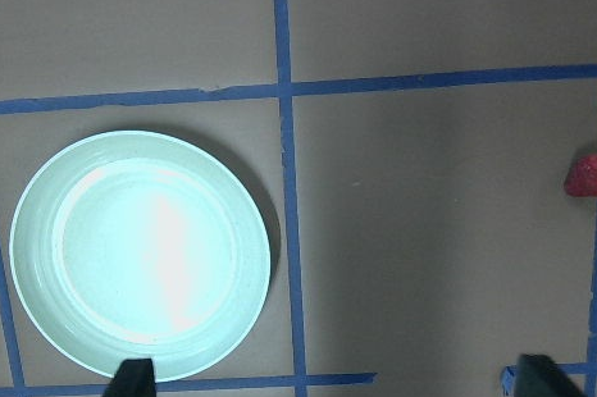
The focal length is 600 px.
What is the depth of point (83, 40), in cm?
43.6
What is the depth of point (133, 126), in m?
0.450
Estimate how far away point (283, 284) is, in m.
0.477
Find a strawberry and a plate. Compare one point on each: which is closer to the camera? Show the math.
Strawberry: at (595, 174), depth: about 42.1 cm
Plate: at (140, 242), depth: about 46.6 cm
Comparison: 42.1 < 46.6
Closer: strawberry
